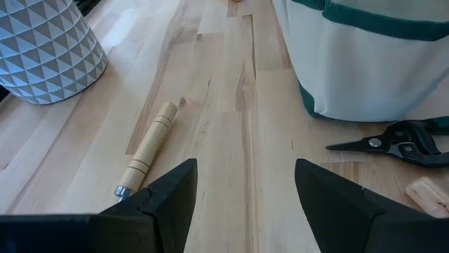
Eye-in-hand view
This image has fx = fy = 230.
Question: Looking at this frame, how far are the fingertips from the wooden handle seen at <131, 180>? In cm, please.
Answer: 11.9

